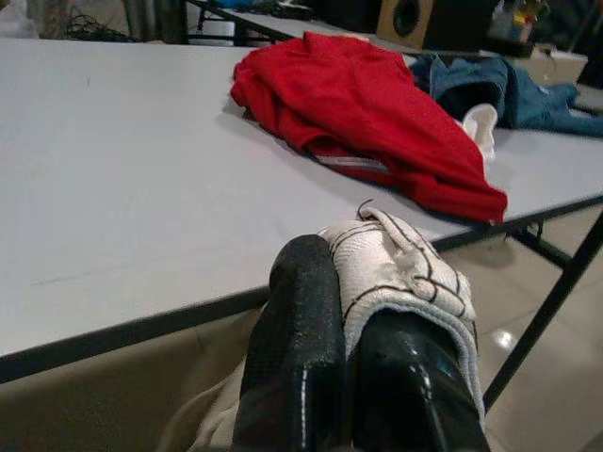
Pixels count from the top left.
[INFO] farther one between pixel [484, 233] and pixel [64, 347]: pixel [484, 233]
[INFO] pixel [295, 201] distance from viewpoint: 31 centimetres
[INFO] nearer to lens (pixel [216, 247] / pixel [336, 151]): pixel [216, 247]
